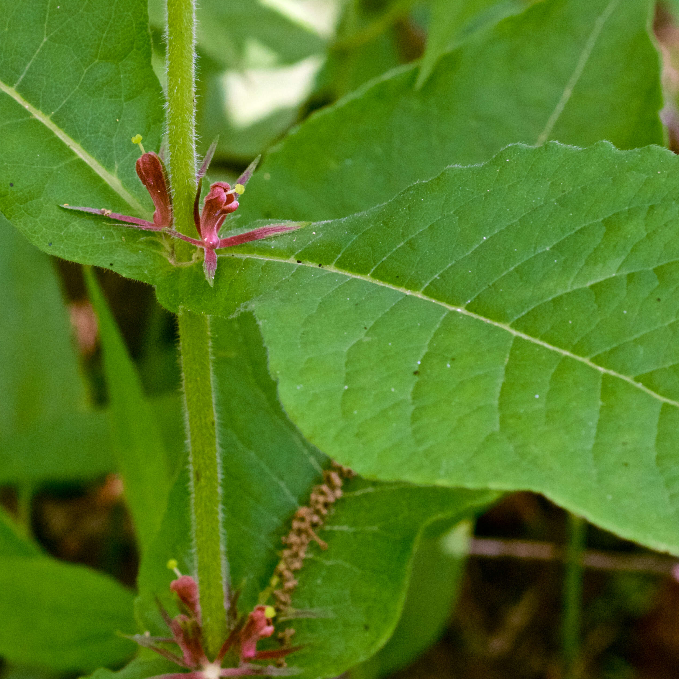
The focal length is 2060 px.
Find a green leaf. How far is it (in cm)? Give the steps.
Pixel: (484, 98)
Endpoints: (251, 198), (645, 30)
Size in the image = √((645 - 251)² + (198 - 30)²) = 428 px
Physical size ≈ 10.3 cm
Depth = focal length · physical size / size in the image = 2060 · 10.3 / 428 = 49.6 cm
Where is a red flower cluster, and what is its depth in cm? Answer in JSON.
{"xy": [217, 664], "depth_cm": 43.7}
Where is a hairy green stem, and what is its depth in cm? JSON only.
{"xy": [186, 169], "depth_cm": 40.1}
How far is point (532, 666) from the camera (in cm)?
73.6
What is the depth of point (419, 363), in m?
0.358
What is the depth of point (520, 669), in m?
0.736
